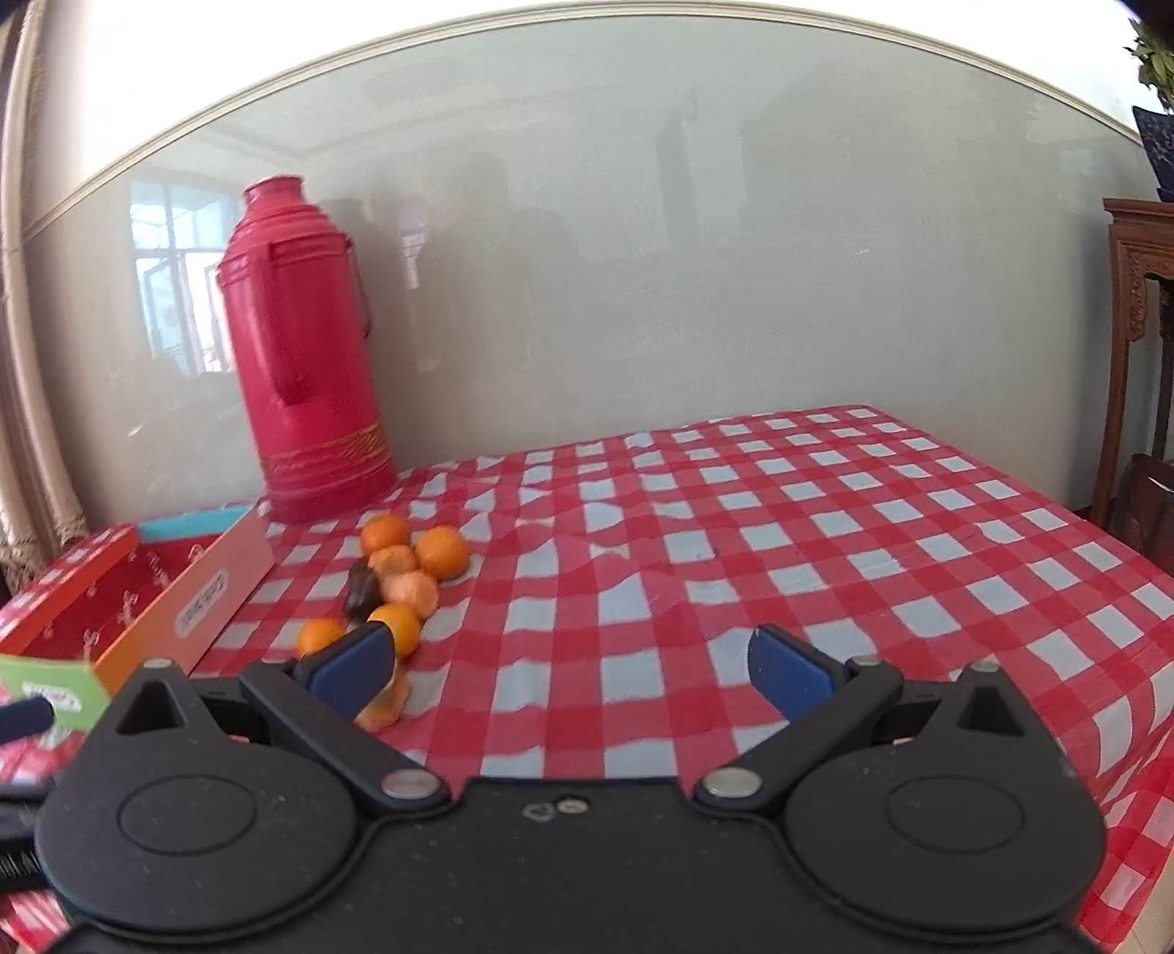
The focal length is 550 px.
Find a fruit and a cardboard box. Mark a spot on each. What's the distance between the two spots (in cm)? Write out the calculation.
Fruit: at (442, 551), depth ≈ 36.4 cm
Cardboard box: at (132, 594), depth ≈ 39.2 cm
Gap in the image plane ≈ 33.8 cm
Depth gap = 39.2 − 36.4 = 2.8 cm
Distance = √(gap in the image plane² + depth gap²) = √(33.8² + 2.8²) = 33.9 cm
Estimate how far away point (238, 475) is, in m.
0.652
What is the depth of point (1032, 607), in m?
0.223
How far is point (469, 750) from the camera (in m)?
0.224
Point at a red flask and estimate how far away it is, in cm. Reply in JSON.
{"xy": [287, 269], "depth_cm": 42.3}
